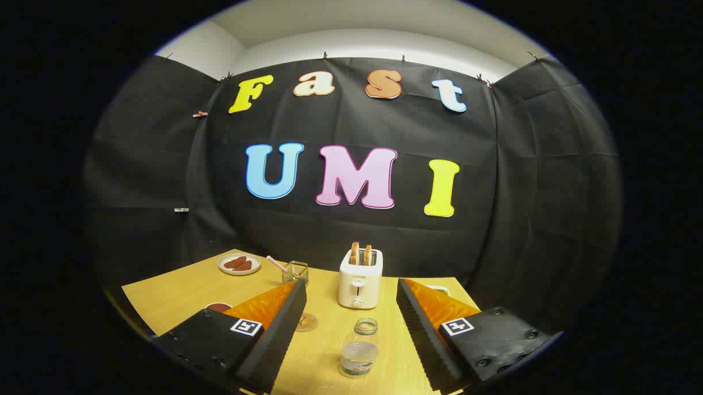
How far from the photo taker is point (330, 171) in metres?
0.83

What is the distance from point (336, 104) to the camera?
84.5 cm

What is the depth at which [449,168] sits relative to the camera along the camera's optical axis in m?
0.80

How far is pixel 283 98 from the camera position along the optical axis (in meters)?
0.88

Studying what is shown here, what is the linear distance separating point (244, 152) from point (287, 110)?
35.3 cm

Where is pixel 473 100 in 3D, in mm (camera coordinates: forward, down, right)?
(790, -671, 712)

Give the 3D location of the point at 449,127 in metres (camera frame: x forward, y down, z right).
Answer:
(0.804, -0.419, 0.494)

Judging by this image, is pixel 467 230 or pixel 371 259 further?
pixel 467 230

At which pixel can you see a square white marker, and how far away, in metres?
[245, 327], 0.056 metres

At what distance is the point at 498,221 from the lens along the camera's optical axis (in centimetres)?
72.3

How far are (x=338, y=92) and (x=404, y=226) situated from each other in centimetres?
83.9

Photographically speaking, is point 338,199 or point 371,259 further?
point 338,199

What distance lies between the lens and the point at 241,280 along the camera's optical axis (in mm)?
563

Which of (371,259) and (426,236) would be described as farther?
(426,236)

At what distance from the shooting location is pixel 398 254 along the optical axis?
0.80 metres

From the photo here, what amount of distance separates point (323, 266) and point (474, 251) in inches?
30.22

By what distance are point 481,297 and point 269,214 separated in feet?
4.09

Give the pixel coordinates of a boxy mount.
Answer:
(498,335)

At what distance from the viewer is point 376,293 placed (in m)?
0.46
